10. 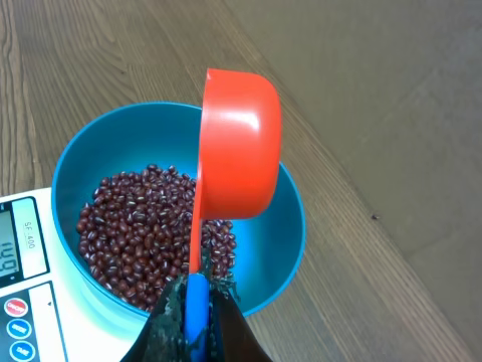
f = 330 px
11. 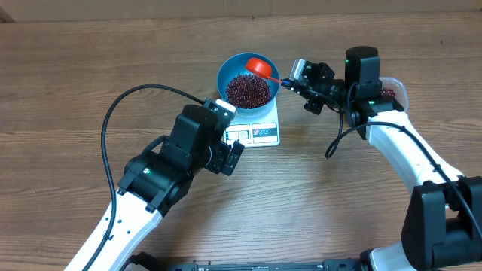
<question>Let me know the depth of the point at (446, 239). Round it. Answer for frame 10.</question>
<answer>38 cm</answer>
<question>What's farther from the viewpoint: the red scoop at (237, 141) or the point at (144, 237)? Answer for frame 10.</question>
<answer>The point at (144, 237)</answer>
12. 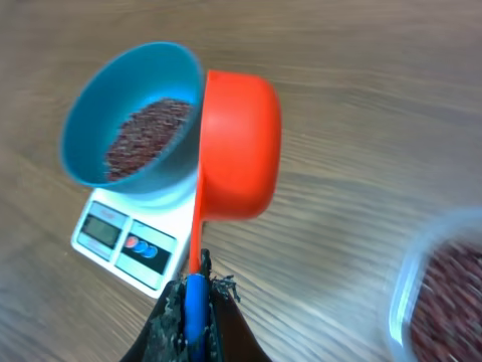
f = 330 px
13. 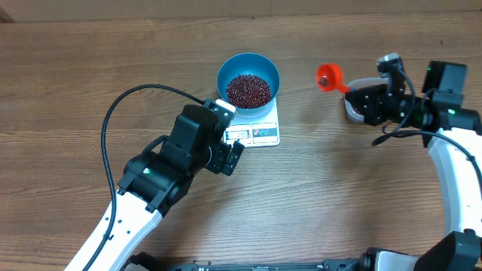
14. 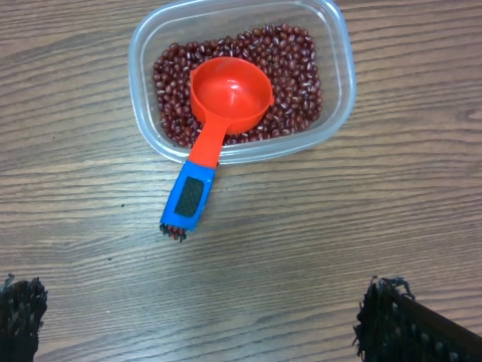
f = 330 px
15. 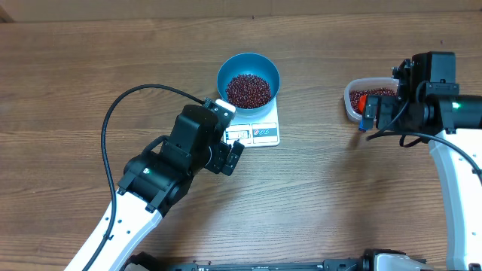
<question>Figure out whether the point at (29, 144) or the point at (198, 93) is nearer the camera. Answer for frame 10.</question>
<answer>The point at (29, 144)</answer>
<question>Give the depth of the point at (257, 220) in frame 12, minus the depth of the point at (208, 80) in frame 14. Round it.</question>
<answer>6 cm</answer>
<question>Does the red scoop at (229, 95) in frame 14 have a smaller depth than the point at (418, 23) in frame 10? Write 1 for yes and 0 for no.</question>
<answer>1</answer>
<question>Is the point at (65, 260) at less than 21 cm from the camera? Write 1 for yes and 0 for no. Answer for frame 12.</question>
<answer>0</answer>
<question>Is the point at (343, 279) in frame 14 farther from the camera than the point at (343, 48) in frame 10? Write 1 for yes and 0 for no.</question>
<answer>0</answer>
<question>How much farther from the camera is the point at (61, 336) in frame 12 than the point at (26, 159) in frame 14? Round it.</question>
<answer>6 cm</answer>
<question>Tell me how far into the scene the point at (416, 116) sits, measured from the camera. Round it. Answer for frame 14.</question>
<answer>33 cm</answer>
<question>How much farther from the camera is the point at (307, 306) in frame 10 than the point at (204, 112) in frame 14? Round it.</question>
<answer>8 cm</answer>
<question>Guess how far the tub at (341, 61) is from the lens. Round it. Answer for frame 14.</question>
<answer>25 cm</answer>
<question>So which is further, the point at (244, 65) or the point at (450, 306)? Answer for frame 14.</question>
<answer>The point at (450, 306)</answer>
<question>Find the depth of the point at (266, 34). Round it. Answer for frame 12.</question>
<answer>44 cm</answer>
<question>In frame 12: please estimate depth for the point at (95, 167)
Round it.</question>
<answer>34 cm</answer>
